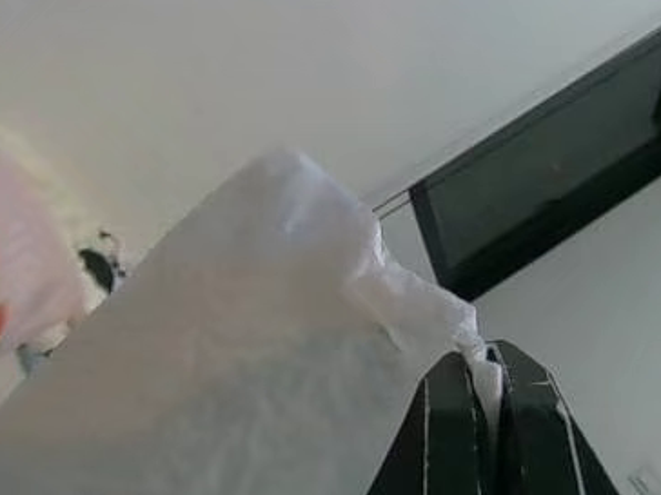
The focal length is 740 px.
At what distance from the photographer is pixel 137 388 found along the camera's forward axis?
0.145m

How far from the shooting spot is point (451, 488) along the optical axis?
0.238 ft

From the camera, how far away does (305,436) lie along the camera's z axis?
0.125 m

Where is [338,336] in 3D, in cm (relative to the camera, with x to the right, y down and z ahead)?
(0.2, 1.5, 12.8)

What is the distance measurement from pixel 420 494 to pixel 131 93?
3.176 ft

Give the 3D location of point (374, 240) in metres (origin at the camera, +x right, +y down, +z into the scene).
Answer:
(0.008, -0.001, 0.128)

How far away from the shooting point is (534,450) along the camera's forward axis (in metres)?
0.075

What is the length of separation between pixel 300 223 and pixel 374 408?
3.8 cm

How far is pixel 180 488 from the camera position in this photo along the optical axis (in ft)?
0.441

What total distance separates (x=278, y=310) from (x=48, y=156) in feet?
3.022

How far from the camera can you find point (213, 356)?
14.0 centimetres

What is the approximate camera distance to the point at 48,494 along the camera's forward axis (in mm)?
146

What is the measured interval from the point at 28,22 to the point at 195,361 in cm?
84.9

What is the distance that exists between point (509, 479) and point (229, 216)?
0.087 meters

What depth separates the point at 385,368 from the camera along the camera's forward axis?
0.120m

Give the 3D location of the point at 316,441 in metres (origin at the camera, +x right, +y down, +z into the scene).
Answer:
(-0.002, 0.033, 0.124)

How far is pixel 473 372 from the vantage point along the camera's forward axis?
0.302ft
